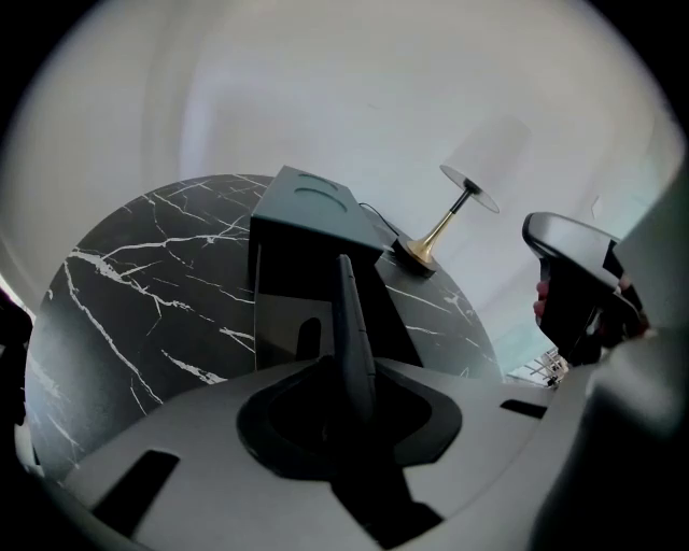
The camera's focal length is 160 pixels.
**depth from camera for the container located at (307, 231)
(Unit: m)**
approx. 0.155 metres

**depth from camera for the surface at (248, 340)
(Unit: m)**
approx. 0.126 metres

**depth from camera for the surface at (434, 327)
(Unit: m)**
approx. 0.249 metres

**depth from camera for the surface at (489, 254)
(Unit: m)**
approx. 0.527 metres

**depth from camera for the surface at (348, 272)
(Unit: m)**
approx. 0.117 metres

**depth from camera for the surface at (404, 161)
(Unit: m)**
approx. 0.416 metres

